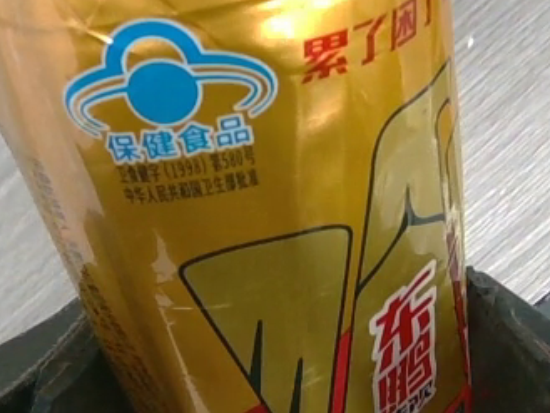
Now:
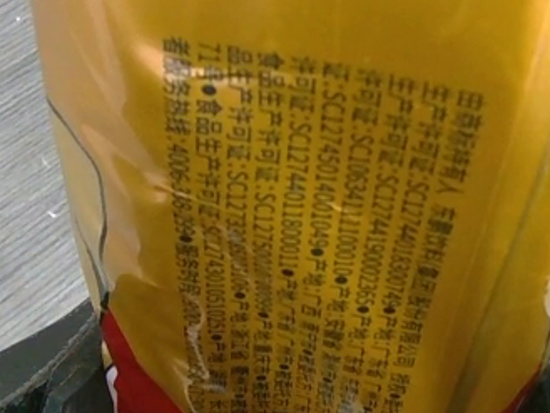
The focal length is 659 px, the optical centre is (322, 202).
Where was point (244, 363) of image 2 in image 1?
moved
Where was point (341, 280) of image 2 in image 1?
moved
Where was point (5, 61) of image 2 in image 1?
out of view
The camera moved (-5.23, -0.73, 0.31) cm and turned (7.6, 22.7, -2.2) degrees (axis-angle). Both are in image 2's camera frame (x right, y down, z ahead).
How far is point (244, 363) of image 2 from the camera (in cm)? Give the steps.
Match in image 1: it moved, so can't triangulate
Estimated depth: about 7.6 cm
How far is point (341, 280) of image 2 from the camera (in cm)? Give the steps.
Match in image 1: it moved, so can't triangulate
Estimated depth: about 6.8 cm
